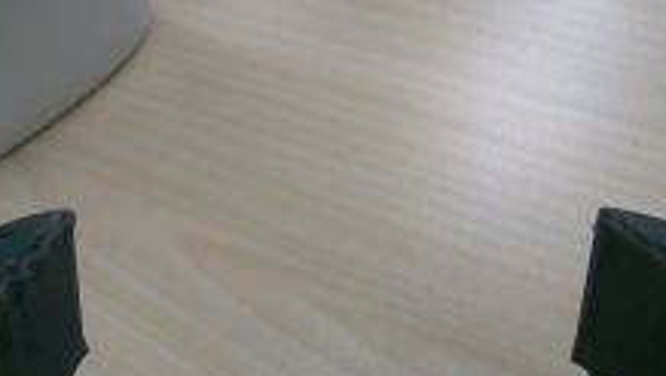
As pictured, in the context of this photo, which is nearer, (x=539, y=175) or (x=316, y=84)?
(x=539, y=175)

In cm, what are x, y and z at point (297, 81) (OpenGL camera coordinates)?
(-1.5, 4.4, -27.6)

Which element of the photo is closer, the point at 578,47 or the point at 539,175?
the point at 539,175

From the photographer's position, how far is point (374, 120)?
0.260m

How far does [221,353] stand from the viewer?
0.187 m

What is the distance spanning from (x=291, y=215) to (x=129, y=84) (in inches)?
3.94

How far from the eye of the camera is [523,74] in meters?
0.284

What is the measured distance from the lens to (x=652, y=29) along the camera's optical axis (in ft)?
1.019

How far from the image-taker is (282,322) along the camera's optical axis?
0.195 meters

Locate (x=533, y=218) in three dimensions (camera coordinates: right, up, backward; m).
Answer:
(0.065, -0.010, -0.227)

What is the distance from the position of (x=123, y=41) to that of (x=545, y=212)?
0.586ft

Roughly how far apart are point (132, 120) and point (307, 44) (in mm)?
86

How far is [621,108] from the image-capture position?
27.0cm

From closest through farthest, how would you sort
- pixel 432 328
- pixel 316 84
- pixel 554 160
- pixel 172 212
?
1. pixel 432 328
2. pixel 172 212
3. pixel 554 160
4. pixel 316 84

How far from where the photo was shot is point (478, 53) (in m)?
0.293

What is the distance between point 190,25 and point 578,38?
17.3 cm

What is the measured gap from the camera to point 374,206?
0.229 metres

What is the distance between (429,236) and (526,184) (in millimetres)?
44

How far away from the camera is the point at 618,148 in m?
0.254

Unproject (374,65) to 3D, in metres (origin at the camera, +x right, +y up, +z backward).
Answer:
(0.017, 0.052, -0.285)

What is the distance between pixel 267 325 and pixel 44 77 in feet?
0.413

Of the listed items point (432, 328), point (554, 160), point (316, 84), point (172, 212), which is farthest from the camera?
point (316, 84)

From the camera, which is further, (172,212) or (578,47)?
(578,47)
